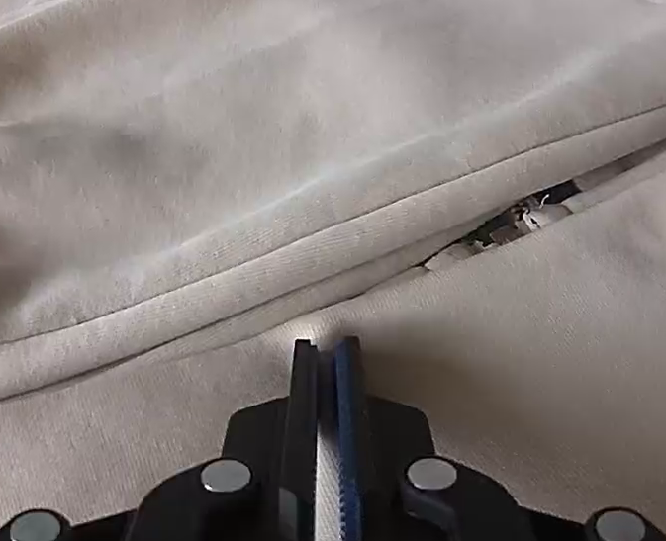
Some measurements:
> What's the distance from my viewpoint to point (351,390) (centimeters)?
Estimated at 10.4 cm.
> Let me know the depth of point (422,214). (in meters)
Roughly 0.145 m from the viewpoint.
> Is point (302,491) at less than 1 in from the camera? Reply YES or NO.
NO
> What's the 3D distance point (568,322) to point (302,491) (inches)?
3.2 in or so.
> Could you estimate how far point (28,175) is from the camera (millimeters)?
Point (28,175) sits about 156 mm away.
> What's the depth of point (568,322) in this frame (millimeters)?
Looks like 135 mm.
